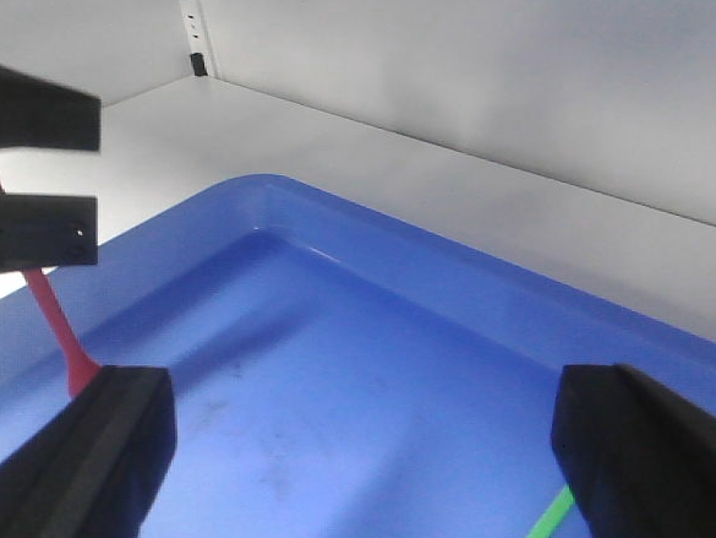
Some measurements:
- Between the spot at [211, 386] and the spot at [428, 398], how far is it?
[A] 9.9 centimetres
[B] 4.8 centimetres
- A
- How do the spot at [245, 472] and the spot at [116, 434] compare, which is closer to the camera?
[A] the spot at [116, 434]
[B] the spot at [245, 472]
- A
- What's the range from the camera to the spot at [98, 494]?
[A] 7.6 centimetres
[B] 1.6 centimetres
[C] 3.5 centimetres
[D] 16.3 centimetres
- A
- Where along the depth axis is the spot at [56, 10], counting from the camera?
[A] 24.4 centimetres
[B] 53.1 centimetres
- B
